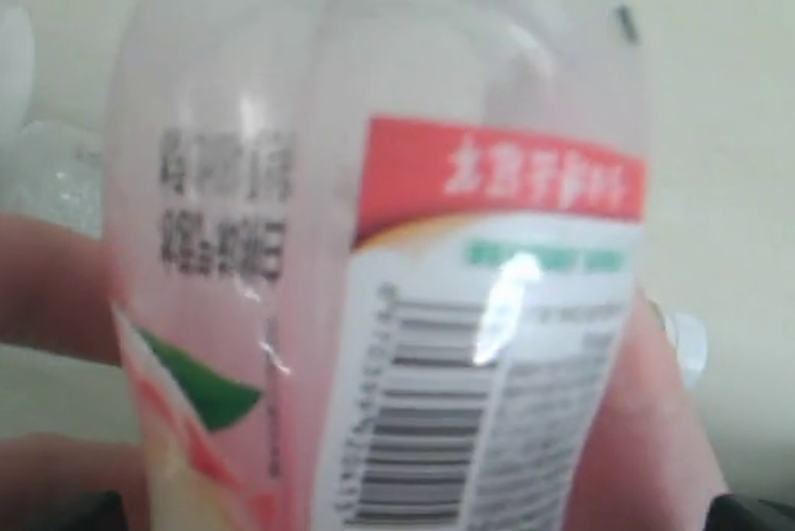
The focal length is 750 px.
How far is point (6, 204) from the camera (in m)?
0.233
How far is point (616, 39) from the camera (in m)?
0.274
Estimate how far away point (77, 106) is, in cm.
23.5
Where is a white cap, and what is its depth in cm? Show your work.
Location: (685, 329)
Opposite edges: (679, 312), (701, 374)
Size in pixels = √((701 - 679)² + (374 - 312)²) = 66 px
True size ≈ 2.2 cm
Depth = focal length · true size / size in pixels = 750 · 2.2 / 66 = 25.0 cm
